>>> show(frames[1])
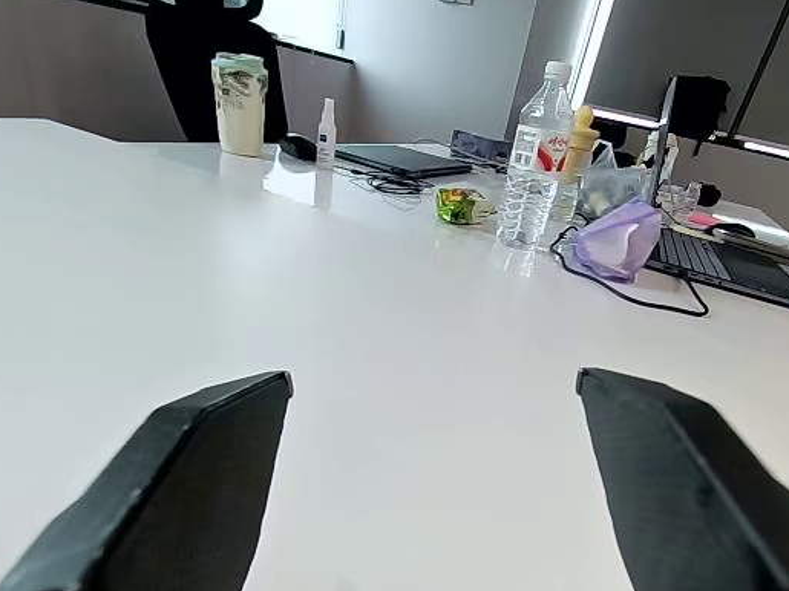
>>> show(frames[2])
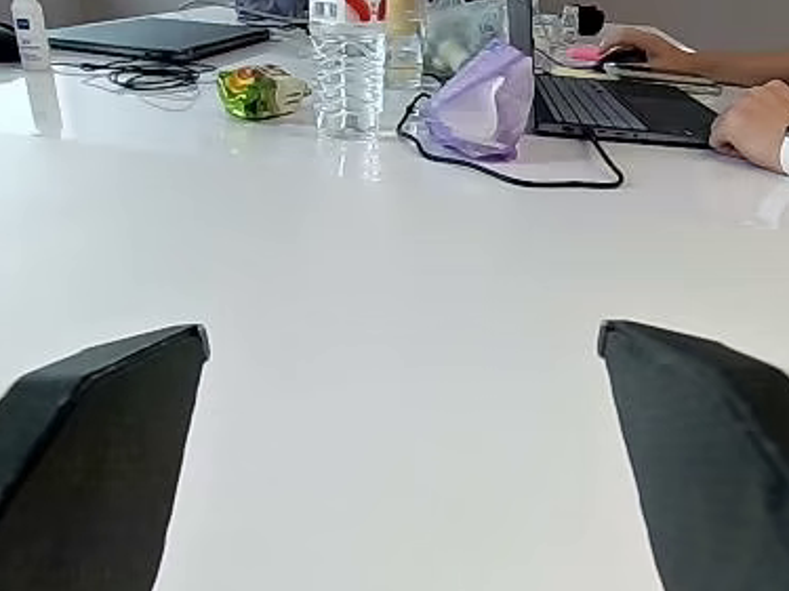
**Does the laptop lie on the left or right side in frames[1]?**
right

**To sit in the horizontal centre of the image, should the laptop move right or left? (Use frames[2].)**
left

